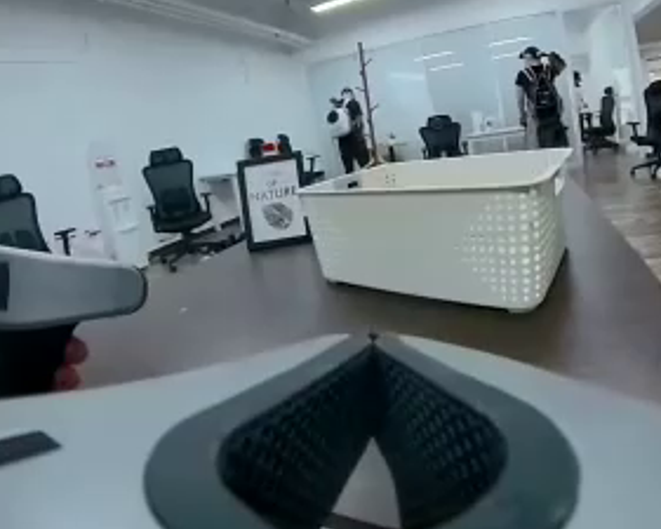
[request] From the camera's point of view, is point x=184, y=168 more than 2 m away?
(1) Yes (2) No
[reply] (1) Yes
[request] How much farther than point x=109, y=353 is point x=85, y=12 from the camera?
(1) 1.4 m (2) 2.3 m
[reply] (2) 2.3 m
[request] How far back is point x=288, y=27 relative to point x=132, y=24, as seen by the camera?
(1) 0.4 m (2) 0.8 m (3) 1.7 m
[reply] (3) 1.7 m
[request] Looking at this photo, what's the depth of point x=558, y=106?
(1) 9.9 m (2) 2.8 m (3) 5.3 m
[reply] (2) 2.8 m
